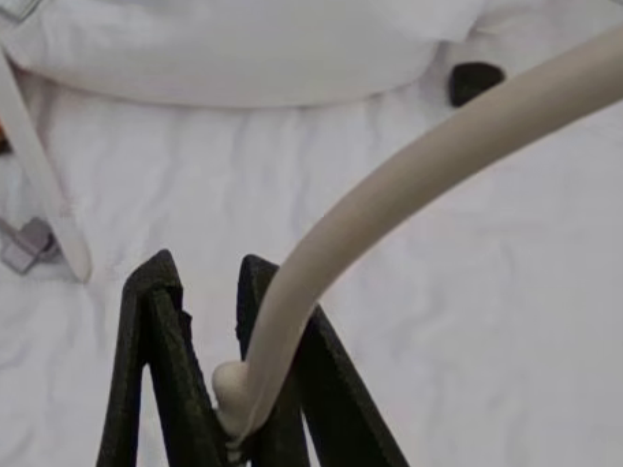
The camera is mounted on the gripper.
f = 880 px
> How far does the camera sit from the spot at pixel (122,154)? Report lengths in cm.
83.6 centimeters.
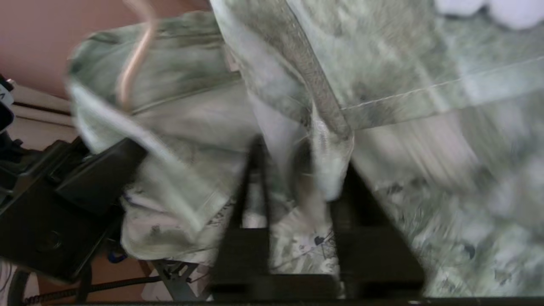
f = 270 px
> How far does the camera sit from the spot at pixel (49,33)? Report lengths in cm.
114.2 centimeters.
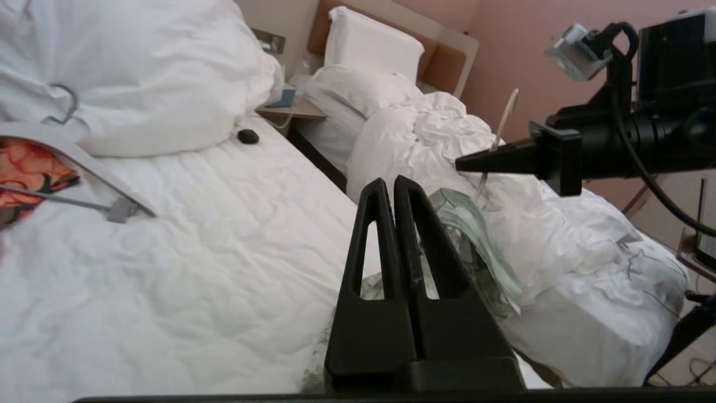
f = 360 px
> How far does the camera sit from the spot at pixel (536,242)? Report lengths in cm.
109.5 centimeters.
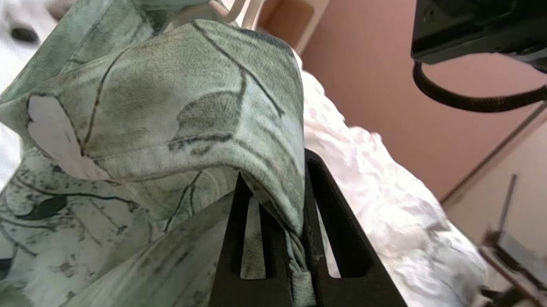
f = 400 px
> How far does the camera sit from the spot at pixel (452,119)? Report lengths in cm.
267.1 centimeters.
